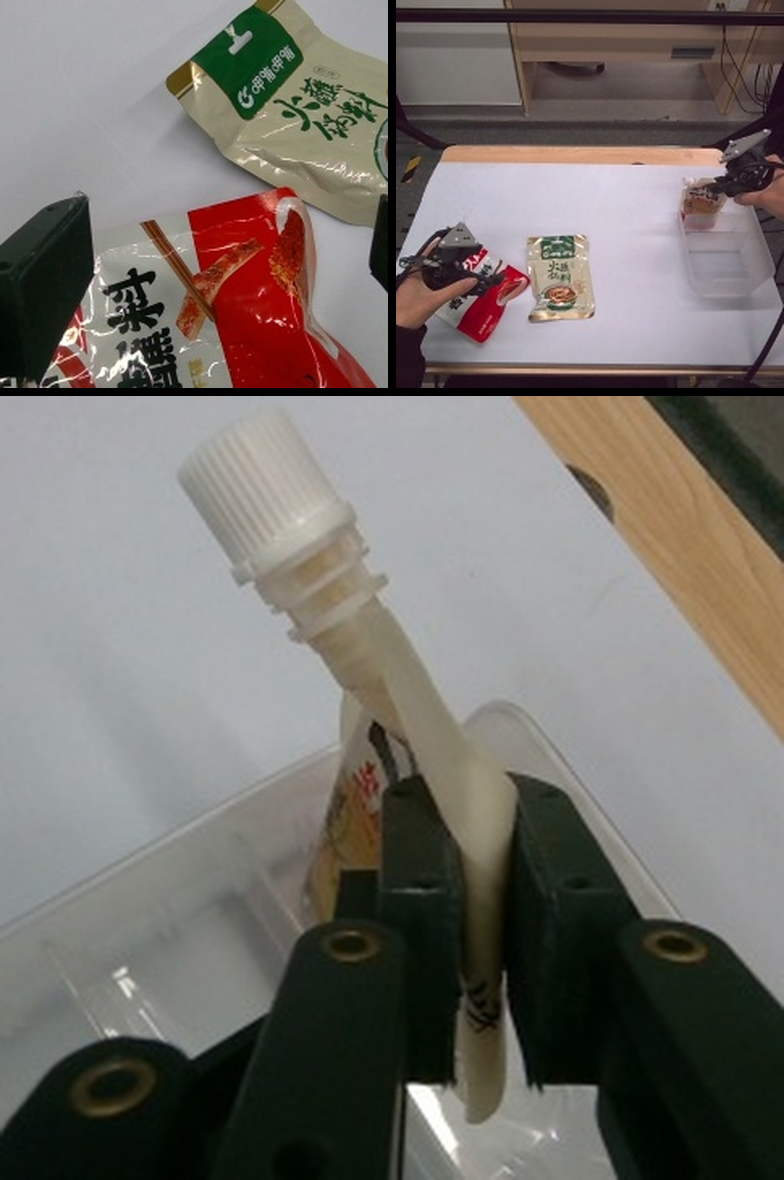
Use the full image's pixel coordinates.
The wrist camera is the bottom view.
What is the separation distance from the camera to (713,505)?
349 millimetres

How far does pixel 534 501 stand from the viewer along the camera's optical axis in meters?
0.301

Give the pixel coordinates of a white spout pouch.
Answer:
(410,705)

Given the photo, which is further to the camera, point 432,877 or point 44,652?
point 44,652

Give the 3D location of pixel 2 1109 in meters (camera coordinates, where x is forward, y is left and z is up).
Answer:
(0.200, 0.109, -0.090)

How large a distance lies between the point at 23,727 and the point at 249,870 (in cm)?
8.8

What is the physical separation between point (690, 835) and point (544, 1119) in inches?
4.65

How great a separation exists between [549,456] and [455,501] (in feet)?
0.179

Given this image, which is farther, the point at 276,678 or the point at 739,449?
the point at 739,449

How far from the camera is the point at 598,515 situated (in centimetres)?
30.5

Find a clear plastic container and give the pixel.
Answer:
(44,949)

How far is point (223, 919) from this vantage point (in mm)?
226

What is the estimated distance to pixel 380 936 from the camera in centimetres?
7.2

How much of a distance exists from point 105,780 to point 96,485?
4.60 inches

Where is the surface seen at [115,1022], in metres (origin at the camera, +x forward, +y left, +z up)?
(0.212, 0.082, -0.069)

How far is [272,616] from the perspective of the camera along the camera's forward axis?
0.859 ft

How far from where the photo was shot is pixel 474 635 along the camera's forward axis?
10.81 inches

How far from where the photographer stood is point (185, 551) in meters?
0.264

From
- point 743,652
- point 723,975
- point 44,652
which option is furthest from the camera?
point 743,652
